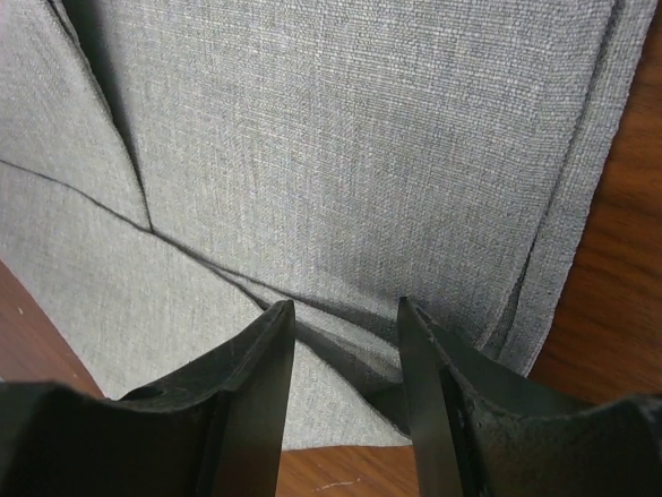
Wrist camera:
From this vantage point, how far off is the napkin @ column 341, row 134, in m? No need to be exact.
Around 0.14 meters.

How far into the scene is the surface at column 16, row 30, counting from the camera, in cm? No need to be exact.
Around 19 centimeters.

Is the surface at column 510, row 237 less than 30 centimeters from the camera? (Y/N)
Y.

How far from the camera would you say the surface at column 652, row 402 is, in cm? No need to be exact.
Around 3 centimeters.

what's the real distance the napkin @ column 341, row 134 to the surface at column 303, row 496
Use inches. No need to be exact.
Around 8 inches.

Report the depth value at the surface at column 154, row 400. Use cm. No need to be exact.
Around 7 centimeters.

